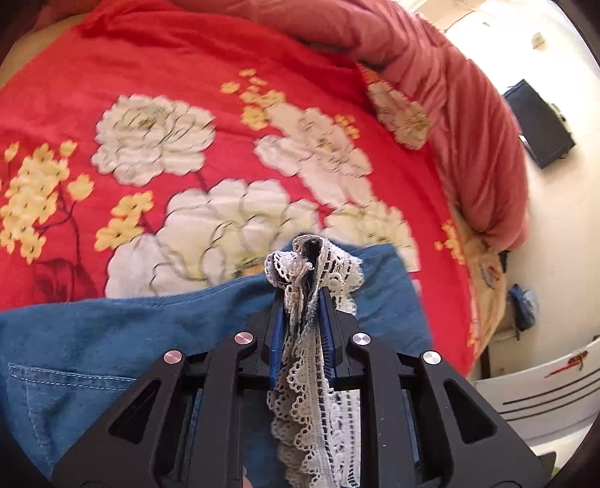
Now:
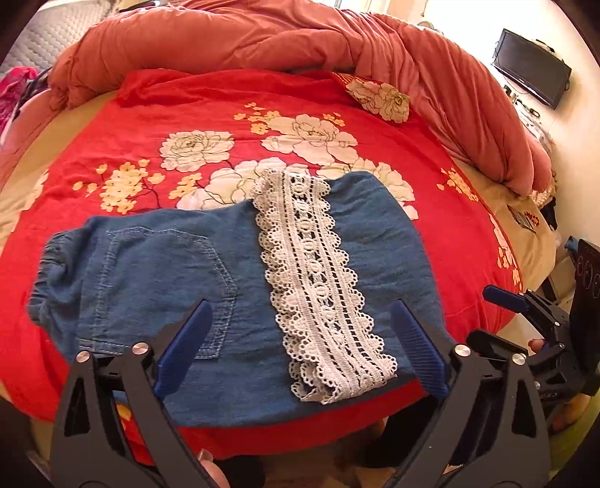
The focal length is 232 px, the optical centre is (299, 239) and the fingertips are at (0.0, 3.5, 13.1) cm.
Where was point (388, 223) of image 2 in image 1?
[414, 329]
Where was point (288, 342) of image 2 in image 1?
out of view
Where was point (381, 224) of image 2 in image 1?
[407, 332]
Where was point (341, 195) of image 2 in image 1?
[368, 284]
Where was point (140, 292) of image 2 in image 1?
out of view
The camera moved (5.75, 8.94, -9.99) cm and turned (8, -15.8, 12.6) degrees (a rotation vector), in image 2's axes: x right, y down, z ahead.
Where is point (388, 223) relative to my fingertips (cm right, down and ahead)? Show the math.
Same point in image 1: (414, 329)
Lens distortion: too large to triangulate
Estimated depth ≈ 22.2 cm
Right of the camera ≈ 9.0 cm
Down from the camera ≈ -1.6 cm
Offset = (right, down, depth) - fingertips = (9.0, -1.6, 22.2) - (0.0, 3.5, 13.1) = (9.0, -5.1, 9.1) cm
Would closing now pinch that exact spot? no
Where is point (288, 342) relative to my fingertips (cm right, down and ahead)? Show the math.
Same point in image 1: out of view, so can't triangulate
Estimated depth ≈ 14.5 cm
Right of the camera ≈ -0.7 cm
Down from the camera ≈ 6.9 cm
Offset = (right, down, depth) - fingertips = (-0.7, 6.9, 14.5) - (0.0, 3.5, 13.1) = (-0.7, 3.4, 1.4) cm
Would closing now pinch that exact spot? no
